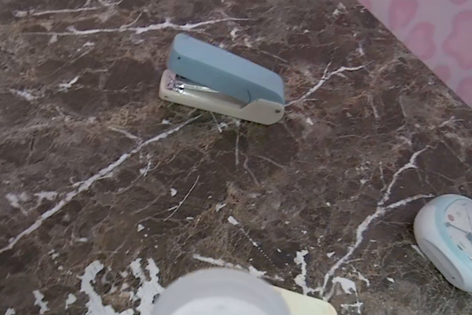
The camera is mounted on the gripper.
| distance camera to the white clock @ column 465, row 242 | 16 inches |
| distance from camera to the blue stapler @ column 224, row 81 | 17 inches |
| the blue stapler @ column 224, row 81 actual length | 6 inches |
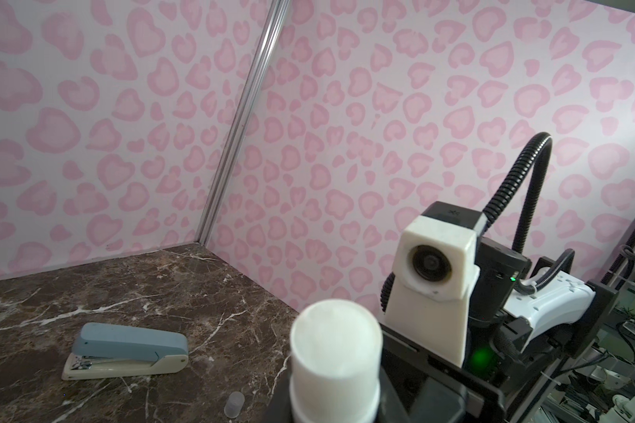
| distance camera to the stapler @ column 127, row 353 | 15 inches |
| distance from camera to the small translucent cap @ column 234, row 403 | 16 inches |
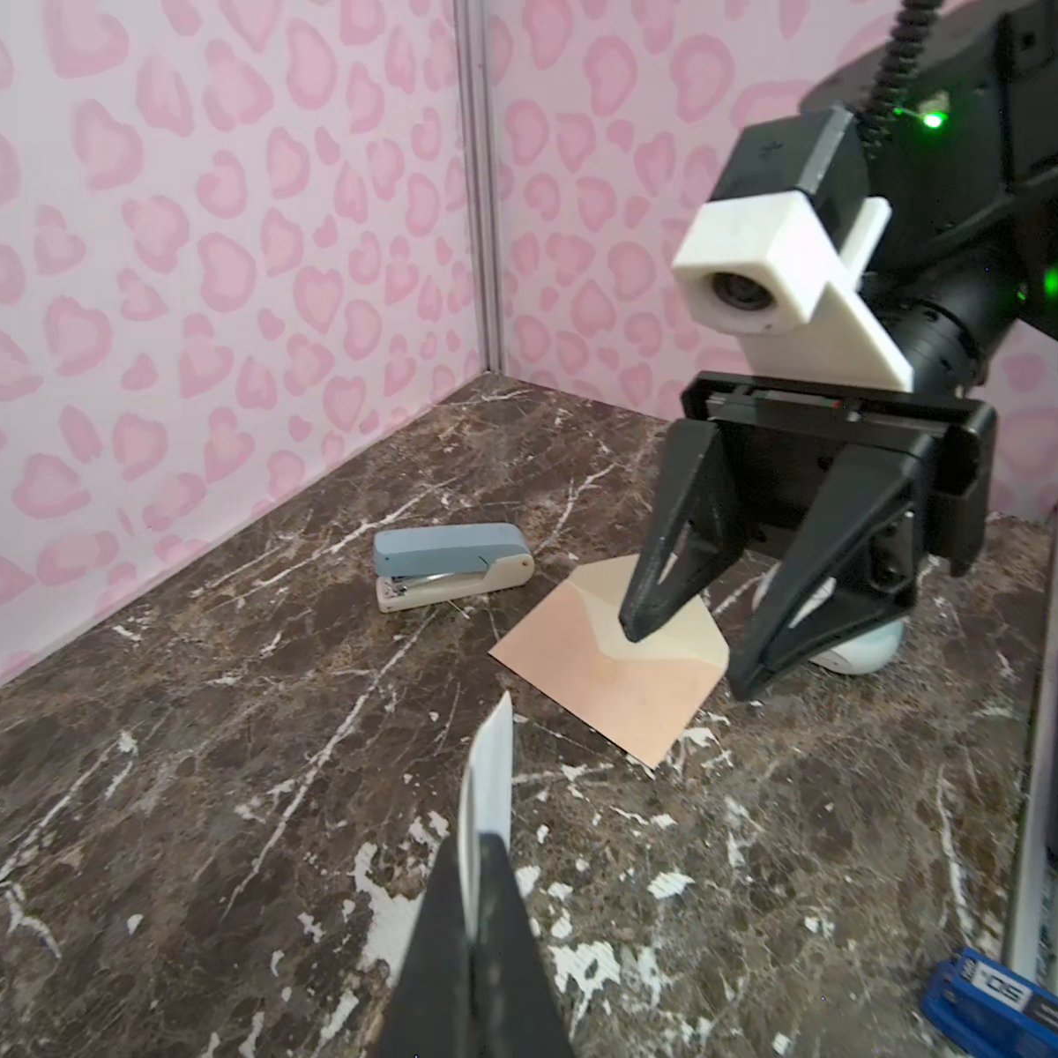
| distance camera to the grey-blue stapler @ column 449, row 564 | 22 inches |
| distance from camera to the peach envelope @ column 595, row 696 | 19 inches |
